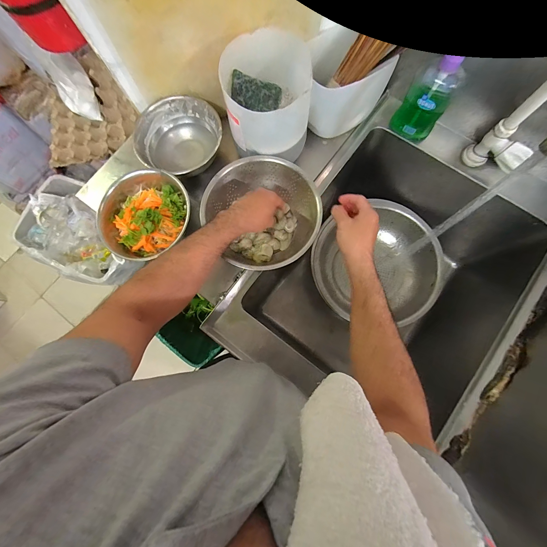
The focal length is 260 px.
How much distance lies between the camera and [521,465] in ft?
1.100

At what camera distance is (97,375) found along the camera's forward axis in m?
0.222

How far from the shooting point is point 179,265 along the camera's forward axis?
348mm

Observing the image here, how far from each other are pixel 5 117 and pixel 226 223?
3.535 ft

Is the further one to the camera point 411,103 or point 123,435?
point 411,103

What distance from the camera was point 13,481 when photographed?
13.3 centimetres

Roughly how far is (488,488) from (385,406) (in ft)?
0.746

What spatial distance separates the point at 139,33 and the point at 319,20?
0.301 m

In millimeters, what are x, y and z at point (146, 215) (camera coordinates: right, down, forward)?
(-224, -103, 455)

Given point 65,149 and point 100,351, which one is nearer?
point 100,351

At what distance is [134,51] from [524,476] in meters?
0.839

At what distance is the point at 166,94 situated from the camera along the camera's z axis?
0.510 meters

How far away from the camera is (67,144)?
68.3 centimetres

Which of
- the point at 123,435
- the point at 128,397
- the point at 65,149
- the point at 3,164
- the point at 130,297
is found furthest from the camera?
the point at 3,164

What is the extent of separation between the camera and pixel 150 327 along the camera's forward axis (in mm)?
331

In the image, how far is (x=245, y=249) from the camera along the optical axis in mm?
501

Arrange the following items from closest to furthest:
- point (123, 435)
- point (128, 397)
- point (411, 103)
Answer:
point (123, 435), point (128, 397), point (411, 103)

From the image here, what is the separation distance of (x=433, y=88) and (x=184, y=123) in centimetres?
48.0

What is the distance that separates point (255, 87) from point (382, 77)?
0.232 meters

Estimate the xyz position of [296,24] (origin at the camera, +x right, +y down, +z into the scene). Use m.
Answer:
(0.039, -0.422, 0.435)

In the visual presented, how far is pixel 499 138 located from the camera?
0.473 metres

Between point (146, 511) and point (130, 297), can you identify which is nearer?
point (146, 511)

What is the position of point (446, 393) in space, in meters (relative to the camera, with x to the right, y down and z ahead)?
(0.326, 0.226, 0.485)
